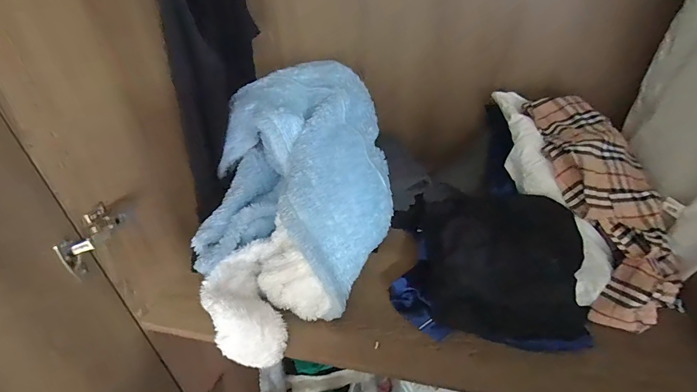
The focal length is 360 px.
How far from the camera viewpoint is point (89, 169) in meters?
0.463

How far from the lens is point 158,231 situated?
598 millimetres

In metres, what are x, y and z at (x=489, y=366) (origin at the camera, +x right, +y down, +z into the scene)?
(0.204, 0.247, 0.524)

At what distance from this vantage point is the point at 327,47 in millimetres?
831

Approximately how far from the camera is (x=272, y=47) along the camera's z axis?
84.6 cm

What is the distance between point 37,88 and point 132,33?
0.156 meters

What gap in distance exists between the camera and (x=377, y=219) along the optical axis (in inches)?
21.61

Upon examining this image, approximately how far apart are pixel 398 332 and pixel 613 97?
2.115ft

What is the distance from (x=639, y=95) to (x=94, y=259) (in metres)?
0.959

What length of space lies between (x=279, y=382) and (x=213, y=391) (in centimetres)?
16.9

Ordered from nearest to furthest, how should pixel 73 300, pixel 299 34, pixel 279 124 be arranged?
pixel 73 300
pixel 279 124
pixel 299 34

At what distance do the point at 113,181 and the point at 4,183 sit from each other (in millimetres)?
151

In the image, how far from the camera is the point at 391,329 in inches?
22.07

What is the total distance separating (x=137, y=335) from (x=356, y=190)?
410mm

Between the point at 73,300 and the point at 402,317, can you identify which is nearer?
the point at 73,300

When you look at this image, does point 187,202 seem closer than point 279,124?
No

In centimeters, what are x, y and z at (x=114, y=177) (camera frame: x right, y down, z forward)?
(-32.6, -2.6, 50.4)

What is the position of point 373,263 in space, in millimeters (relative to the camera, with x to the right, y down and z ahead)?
(51, 138, 740)

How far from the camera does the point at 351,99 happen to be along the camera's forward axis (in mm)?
644

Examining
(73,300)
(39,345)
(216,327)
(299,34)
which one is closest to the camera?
(39,345)

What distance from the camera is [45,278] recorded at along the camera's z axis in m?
0.398

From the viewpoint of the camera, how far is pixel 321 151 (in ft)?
1.757
